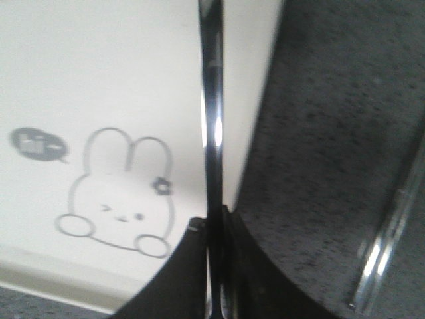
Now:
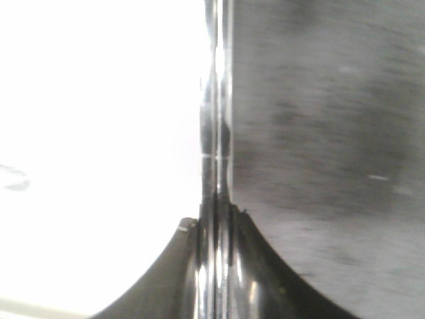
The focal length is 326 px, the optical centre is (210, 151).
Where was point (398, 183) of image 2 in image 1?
[402, 185]
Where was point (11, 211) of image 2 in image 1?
[38, 178]
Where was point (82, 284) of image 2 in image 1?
[98, 257]
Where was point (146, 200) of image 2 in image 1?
[176, 179]
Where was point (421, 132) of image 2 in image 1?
out of view
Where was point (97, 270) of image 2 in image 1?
[117, 244]
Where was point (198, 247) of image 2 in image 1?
on the gripper
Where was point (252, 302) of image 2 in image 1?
on the gripper
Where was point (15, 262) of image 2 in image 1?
[33, 231]
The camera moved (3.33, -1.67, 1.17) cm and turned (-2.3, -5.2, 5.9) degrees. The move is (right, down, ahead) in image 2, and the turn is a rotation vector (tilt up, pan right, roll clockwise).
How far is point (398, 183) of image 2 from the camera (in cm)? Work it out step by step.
In image 1: (402, 185)
Lens distortion: small
With the camera's turn undone = (402, 185) rotated by (2.3, 5.2, -5.9) degrees = (446, 151)
Disparity in x = 446 - 398 = 48 px
Pixels from centre = 446 - 210 = 236 px
Depth = (focal length * move right - pixels from centre * move ahead) / disparity = (326 * 3.33 - 236 * 1.17) / 48 = (1085.58 - 276.12) / 48 = 809.46 / 48 = 16.9 cm
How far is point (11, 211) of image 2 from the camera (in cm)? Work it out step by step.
In image 1: (38, 178)
Lens distortion: small
With the camera's turn undone = (38, 178) rotated by (2.3, 5.2, -5.9) degrees = (77, 179)
Disparity in x = 77 - 11 = 66 px
Pixels from centre = 77 - 210 = -133 px
Depth = (focal length * move right - pixels from centre * move ahead) / disparity = (326 * 3.33 - (-133) * 1.17) / 66 = (1085.58 - (-155.61)) / 66 = 1241.19 / 66 = 18.8 cm
